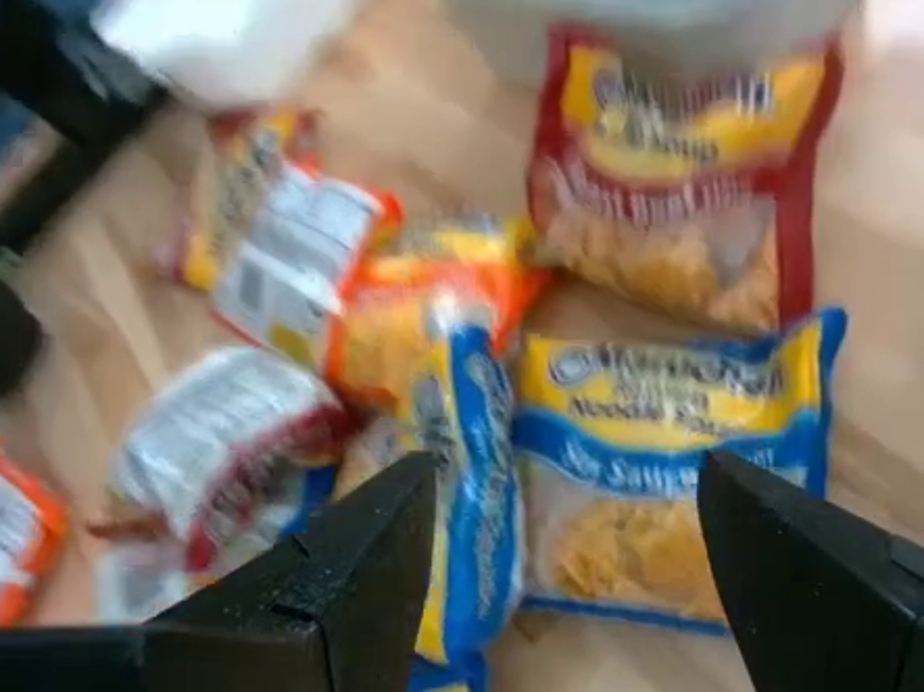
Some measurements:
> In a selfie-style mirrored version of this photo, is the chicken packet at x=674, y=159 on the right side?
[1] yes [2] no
[2]
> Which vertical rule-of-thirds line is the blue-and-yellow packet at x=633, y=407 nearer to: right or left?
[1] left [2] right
[2]
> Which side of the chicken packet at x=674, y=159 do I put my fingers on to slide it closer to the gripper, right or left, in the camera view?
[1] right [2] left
[1]
